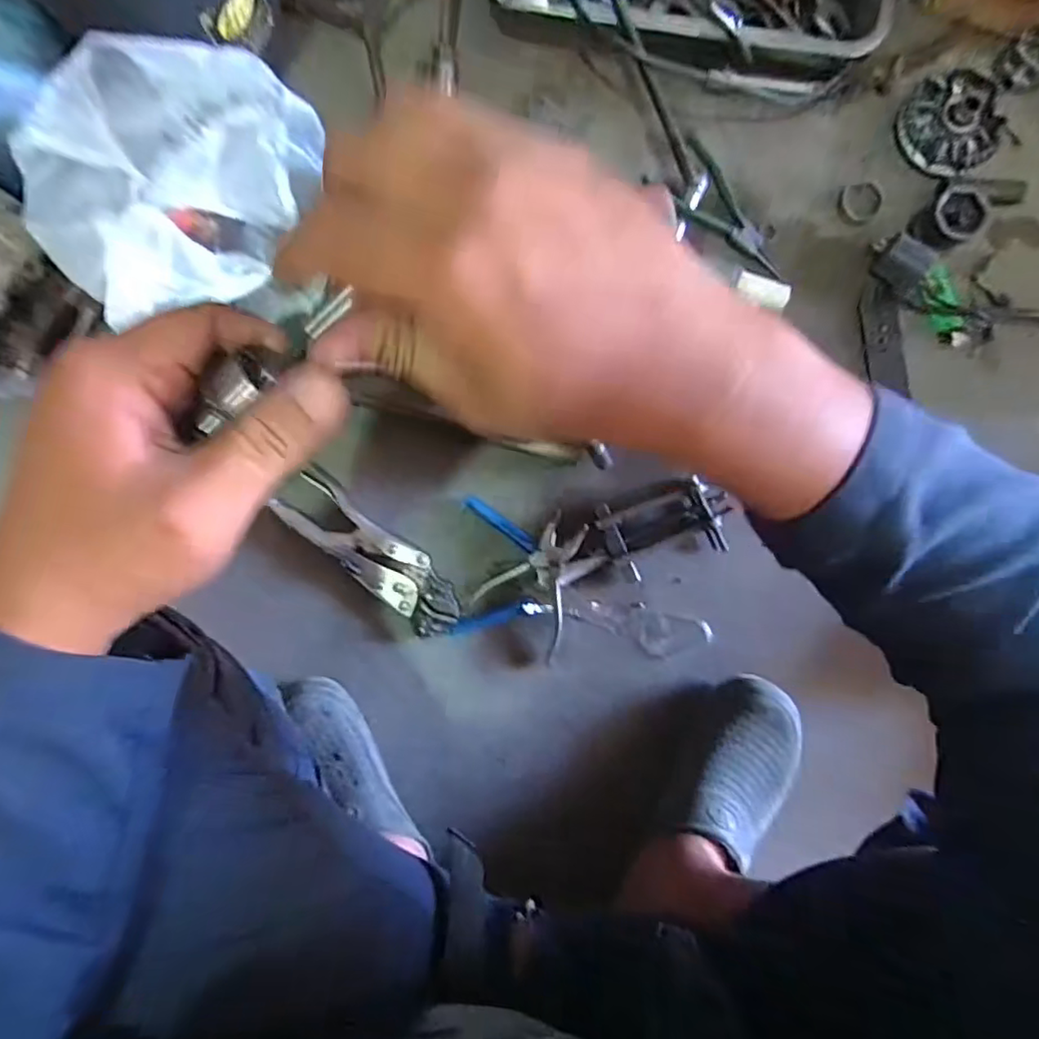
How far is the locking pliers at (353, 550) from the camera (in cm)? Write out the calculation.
Opposite edges: (291, 486), (456, 623)
Actual size parallel to the image plane ≈ 21.0 cm
Size in pixels = √((456 - 291)² + (623 - 486)²) = 214 px
Focal length ≈ 600 px
Distance = focal length · actual size / size in pixels = 600 · 21.0 / 214 = 58.9 cm
